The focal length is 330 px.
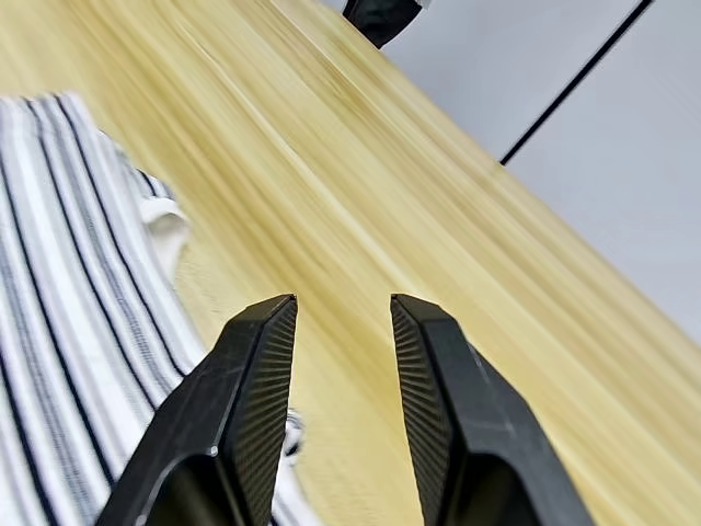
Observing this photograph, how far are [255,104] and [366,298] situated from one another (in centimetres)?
25.7

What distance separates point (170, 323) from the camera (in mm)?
172

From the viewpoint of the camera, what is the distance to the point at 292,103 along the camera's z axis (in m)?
0.410

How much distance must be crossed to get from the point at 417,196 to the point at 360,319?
24.0 cm

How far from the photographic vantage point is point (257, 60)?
0.434 m

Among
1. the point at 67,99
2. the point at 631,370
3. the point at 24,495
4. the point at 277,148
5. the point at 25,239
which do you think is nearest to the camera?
the point at 24,495

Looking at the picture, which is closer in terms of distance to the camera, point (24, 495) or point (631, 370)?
point (24, 495)

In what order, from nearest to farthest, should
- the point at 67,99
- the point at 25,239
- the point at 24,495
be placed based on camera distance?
the point at 24,495 → the point at 25,239 → the point at 67,99

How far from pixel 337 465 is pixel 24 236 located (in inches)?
7.62

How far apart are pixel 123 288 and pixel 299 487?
132mm

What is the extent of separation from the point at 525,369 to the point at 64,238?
35.4 cm

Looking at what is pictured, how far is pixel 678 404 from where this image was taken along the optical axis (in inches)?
16.60

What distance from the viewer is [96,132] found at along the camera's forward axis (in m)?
0.222

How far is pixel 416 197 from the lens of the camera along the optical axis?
1.387ft

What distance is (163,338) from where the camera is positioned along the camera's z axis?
16.6cm

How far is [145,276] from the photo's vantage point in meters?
0.179

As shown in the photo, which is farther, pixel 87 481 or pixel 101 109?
pixel 101 109

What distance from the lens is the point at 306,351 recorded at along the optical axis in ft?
0.677

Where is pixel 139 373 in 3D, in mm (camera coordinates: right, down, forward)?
(-96, 41, 152)

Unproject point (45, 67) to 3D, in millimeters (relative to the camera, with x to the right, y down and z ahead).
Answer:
(-228, -161, 243)

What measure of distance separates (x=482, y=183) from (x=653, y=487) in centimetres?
47.4

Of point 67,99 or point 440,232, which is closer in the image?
point 67,99

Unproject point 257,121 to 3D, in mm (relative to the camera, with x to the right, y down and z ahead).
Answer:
(-95, -168, 345)
